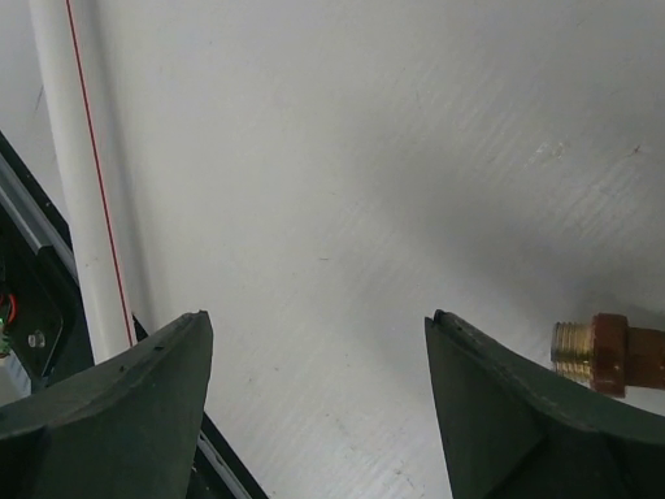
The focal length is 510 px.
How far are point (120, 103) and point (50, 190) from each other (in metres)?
0.101

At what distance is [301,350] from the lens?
252mm

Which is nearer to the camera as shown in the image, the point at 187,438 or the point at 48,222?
the point at 187,438

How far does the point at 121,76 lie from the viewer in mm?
312

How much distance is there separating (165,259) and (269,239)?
8.3cm

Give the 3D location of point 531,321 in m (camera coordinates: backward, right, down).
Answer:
(-0.190, 0.075, 0.027)

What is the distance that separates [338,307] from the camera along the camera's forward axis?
0.238 meters

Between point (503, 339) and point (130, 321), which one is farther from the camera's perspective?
point (130, 321)

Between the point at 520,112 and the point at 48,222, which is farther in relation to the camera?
the point at 48,222

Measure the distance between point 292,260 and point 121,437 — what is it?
0.172 metres

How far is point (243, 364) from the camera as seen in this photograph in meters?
0.275

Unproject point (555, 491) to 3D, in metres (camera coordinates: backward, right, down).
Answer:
(-0.068, 0.030, 0.033)

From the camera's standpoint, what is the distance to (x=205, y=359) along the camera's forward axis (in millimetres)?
140

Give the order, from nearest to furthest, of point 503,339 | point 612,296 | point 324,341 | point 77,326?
point 612,296, point 503,339, point 324,341, point 77,326

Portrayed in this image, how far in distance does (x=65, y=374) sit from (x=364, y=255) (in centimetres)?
26.6

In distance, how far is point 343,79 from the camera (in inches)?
8.93

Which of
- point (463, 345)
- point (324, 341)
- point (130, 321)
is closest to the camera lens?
point (463, 345)

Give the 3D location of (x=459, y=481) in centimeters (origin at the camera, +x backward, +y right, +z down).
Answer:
(-11.5, 2.9, 5.3)

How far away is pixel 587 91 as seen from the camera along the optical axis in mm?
175

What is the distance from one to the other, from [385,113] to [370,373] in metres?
0.115

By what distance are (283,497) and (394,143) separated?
0.191 m

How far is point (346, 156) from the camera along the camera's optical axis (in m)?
0.229

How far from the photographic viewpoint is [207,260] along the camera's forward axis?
28.3 cm
